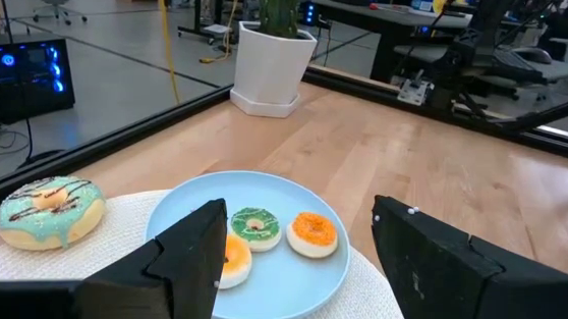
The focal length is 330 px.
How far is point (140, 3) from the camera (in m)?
5.662
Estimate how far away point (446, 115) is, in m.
0.678
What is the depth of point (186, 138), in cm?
48.6
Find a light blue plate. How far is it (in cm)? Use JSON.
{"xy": [291, 283], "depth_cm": 28.5}
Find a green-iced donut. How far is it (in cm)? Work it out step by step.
Pixel: (253, 222)
Endpoints: (240, 211), (274, 245)
Apparent size = sqrt((274 - 240)**2 + (245 - 211)**2) = 48 px
Physical size ~ 4.8 cm
Distance from the camera = focal length * physical size / apparent size = 330 * 4.8 / 48 = 33.0 cm
